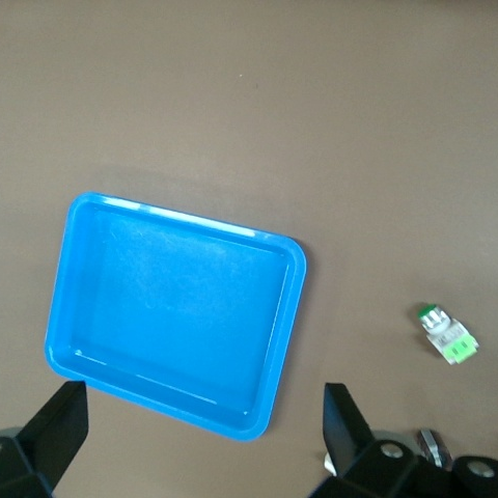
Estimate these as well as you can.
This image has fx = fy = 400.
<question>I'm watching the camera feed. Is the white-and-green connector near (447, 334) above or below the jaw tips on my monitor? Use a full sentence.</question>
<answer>The white-and-green connector near (447, 334) appears above the jaw tips in the image.</answer>
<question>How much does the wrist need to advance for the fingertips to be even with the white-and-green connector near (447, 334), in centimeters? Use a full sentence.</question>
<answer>The fingertips would draw level with the white-and-green connector near (447, 334) after a forward move of 27 centimeters.</answer>
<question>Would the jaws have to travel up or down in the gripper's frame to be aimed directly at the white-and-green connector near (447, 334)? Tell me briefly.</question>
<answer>Go down.</answer>
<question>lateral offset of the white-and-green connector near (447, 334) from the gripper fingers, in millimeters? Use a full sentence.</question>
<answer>With respect to the gripper tips, the lateral displacement of the white-and-green connector near (447, 334) is 247 millimeters to the right.</answer>
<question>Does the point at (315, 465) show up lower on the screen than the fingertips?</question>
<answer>Yes.</answer>
